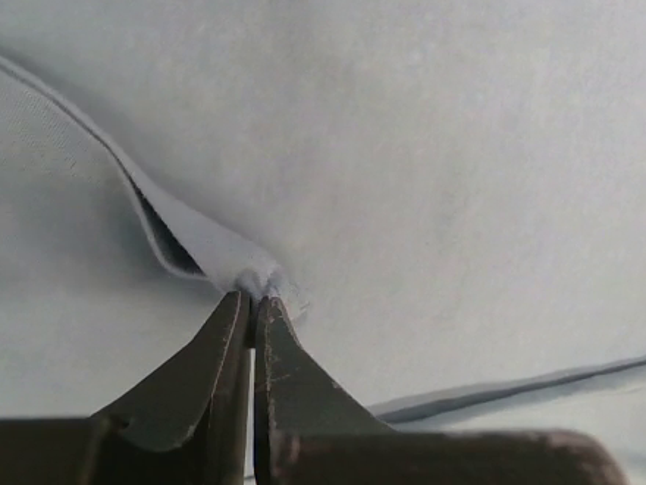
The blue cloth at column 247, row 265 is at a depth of 0.172 m.
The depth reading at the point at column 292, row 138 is 0.174 m.
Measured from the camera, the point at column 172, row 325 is 0.183 m away.
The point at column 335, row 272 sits 0.203 m from the camera.
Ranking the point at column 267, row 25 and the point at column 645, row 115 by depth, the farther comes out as the point at column 645, row 115.
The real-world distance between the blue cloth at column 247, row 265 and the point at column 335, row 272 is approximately 0.041 m.
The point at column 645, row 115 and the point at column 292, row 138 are 0.150 m apart.
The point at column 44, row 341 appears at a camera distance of 0.169 m.
